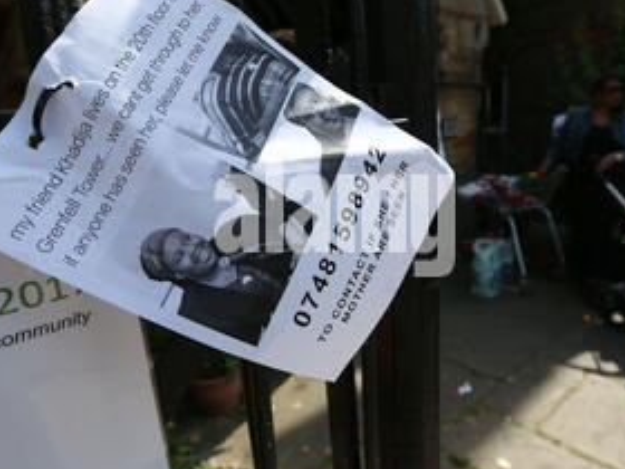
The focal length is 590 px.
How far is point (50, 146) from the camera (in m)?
1.016
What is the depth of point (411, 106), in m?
1.333
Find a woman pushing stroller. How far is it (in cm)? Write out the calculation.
Location: (585, 166)
Edges: (588, 298), (601, 77)
Apparent size = √((601 − 588)² + (298 − 77)²) = 221 px
Physical size ≈ 150.2 cm
Distance = focal length × physical size / apparent size = 590 × 150.2 / 221 = 401.0 cm
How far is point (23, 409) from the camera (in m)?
1.123
